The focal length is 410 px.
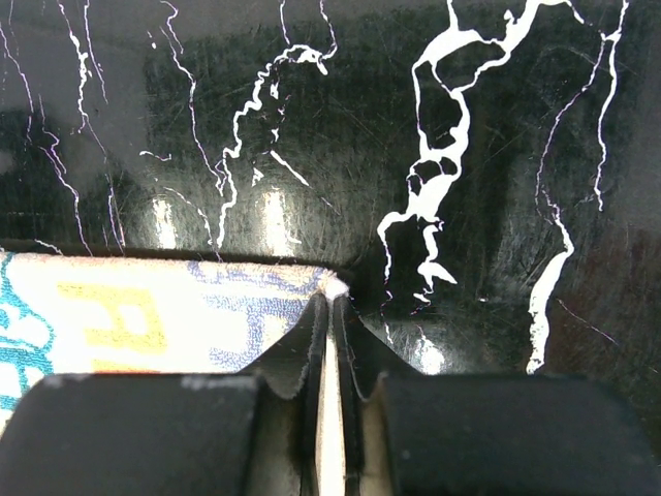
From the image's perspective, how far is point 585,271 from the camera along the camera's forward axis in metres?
0.13

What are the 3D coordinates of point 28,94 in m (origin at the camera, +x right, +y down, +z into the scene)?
(-0.117, -0.060, 0.153)

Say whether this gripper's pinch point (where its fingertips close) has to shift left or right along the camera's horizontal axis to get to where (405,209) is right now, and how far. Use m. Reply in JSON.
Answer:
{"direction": "right", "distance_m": 0.026}

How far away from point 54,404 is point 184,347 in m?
0.14

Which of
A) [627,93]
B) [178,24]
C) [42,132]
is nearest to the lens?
[627,93]

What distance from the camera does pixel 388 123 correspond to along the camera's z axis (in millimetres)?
129

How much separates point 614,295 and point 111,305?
7.31 inches

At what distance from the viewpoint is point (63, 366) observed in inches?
7.18

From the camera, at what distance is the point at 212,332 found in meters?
0.16

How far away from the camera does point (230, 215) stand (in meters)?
0.15

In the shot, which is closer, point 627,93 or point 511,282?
point 627,93

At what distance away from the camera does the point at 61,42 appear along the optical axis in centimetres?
14.4

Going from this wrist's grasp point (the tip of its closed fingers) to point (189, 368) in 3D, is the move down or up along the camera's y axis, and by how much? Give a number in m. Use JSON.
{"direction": "down", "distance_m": 0.029}

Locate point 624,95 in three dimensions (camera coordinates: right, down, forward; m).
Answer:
(0.082, -0.045, 0.114)

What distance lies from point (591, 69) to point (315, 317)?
0.346 feet

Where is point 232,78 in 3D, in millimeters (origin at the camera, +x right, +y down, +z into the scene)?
(-34, -59, 135)

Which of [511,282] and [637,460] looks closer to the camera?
[637,460]

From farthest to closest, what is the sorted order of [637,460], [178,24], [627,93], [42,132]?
[42,132]
[178,24]
[627,93]
[637,460]

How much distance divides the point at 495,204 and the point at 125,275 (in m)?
0.14

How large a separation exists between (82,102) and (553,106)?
163 millimetres

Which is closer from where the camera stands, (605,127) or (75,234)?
(605,127)

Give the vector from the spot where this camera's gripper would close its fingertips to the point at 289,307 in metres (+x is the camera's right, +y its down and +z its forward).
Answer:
(-0.015, 0.001, 0.004)

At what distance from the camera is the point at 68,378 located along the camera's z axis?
0.112 feet

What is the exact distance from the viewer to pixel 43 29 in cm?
14.4

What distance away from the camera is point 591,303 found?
0.13 meters

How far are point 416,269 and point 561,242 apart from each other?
47mm

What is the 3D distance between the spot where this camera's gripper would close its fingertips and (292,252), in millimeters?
24
